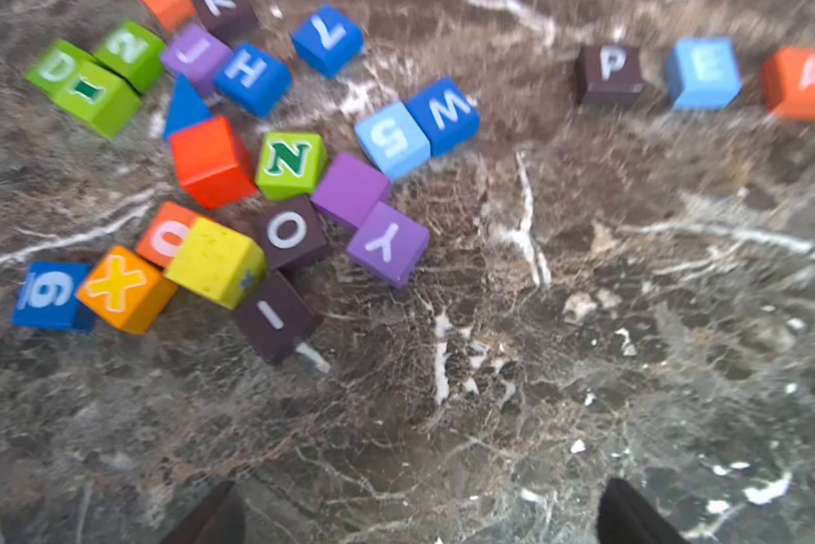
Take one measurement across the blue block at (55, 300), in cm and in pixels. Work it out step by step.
True span ≈ 3.0 cm
Endpoints: (53, 328), (58, 263)
Apparent span = sqrt((58 - 53)^2 + (328 - 263)^2) = 65 px
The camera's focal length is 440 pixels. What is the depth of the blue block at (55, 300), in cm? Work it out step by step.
Depth = focal length * true span / apparent span = 440 * 3.0 / 65 = 20.3 cm
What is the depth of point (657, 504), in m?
0.188
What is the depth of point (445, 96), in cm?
23.9
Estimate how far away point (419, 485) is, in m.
0.194
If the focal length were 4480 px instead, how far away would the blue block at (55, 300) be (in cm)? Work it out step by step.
Depth = focal length * true span / apparent span = 4480 * 3.0 / 65 = 206.8 cm
